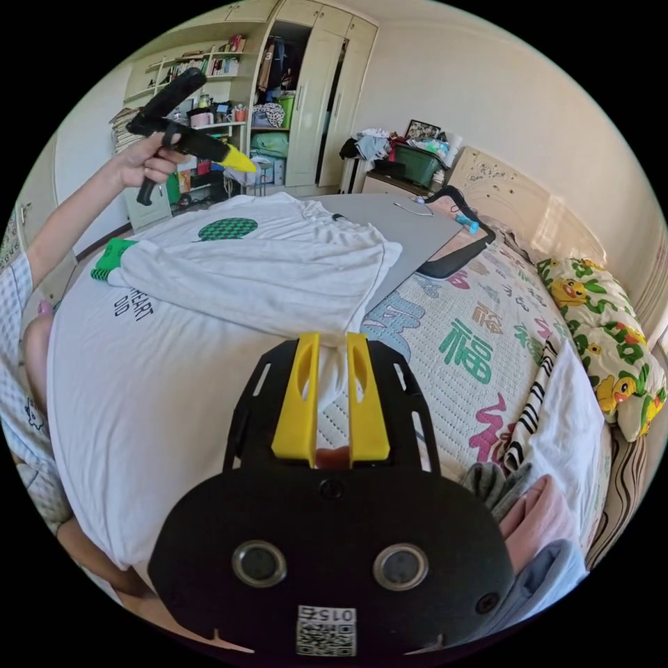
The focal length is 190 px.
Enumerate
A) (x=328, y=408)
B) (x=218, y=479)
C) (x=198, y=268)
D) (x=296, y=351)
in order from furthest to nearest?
(x=198, y=268)
(x=328, y=408)
(x=296, y=351)
(x=218, y=479)

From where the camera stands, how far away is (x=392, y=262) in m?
0.33

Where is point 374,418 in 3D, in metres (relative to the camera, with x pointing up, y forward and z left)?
(-0.030, 0.069, -0.015)

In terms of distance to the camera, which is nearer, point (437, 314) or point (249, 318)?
point (249, 318)

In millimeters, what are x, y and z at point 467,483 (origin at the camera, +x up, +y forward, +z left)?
(-139, 130, -127)

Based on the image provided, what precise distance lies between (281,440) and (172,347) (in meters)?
0.20

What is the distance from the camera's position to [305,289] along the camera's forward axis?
0.814ft

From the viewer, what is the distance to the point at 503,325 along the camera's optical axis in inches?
12.41

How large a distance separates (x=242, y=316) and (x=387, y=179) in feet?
5.99

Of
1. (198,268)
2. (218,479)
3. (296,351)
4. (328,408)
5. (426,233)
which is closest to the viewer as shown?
(218,479)

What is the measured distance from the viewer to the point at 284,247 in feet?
1.00

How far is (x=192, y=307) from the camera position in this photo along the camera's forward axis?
0.671 ft

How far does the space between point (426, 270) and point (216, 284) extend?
0.39 metres

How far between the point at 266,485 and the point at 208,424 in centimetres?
13.4

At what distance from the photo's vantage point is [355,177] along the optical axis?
60.35 inches

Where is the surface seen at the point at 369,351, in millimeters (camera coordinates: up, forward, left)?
(-7, 100, -18)

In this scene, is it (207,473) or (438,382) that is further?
(438,382)

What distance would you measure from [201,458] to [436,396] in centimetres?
24.1

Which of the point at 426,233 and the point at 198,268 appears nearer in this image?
the point at 198,268

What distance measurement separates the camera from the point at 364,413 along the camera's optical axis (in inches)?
2.78

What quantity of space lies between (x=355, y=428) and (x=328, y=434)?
0.11 meters

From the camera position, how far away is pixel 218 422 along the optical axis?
0.14 metres

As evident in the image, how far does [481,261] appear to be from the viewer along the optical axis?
53.7 centimetres
